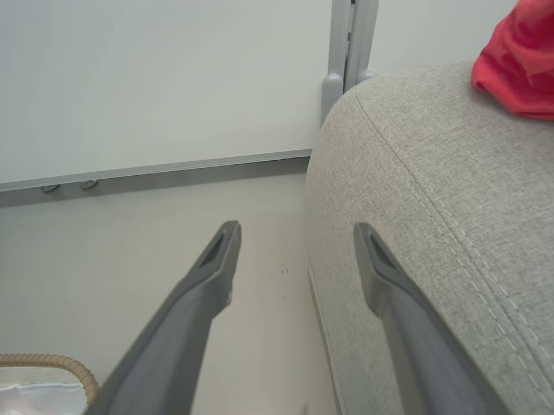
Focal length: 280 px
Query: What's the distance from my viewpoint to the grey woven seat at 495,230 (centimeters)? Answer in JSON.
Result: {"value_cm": 12.6}
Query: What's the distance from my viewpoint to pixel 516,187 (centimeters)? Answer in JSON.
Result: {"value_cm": 13.5}
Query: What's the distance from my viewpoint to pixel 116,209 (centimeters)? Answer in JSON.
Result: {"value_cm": 65.6}
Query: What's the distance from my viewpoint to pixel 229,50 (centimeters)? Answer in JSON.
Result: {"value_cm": 50.0}
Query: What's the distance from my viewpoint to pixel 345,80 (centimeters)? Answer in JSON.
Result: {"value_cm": 55.5}
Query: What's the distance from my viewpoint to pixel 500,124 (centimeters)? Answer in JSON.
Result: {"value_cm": 16.7}
